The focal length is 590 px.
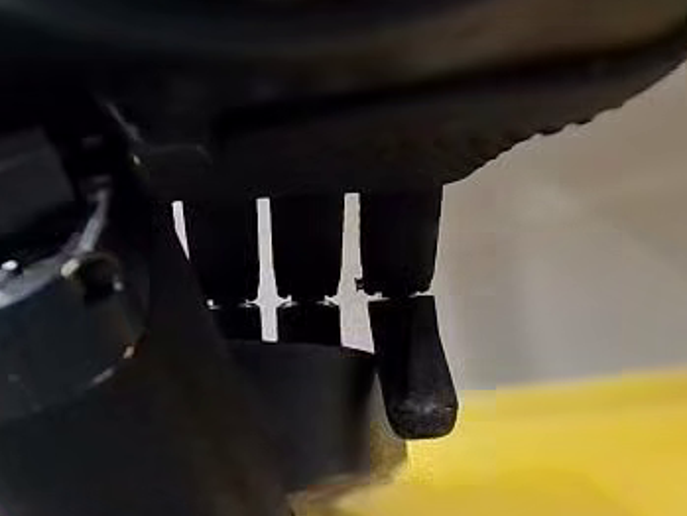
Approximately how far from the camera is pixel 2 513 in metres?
0.053

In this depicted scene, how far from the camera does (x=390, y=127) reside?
0.067m

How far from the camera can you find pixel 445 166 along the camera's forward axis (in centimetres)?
8.0

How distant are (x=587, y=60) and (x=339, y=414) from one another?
67 millimetres

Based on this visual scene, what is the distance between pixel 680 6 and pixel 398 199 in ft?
0.245

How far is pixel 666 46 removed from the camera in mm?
65

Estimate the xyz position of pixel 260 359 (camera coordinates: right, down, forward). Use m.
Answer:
(-0.014, 0.017, 0.097)

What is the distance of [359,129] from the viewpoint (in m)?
0.067

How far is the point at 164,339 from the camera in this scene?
5.7 cm

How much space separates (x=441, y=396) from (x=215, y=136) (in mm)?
94

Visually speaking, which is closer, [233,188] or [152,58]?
[152,58]

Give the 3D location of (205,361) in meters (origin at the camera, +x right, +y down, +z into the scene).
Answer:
(-0.015, 0.011, 0.063)

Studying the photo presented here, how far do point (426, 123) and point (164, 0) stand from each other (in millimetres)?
30

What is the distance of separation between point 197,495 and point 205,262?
0.085 meters

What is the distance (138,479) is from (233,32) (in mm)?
43

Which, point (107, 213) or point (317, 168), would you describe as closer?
point (107, 213)

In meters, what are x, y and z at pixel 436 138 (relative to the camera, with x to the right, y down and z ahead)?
(0.010, -0.013, 0.072)

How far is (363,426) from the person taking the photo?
113 millimetres

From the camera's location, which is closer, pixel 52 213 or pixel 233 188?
pixel 52 213

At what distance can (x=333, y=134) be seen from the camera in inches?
2.66

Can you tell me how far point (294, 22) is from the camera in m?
0.053
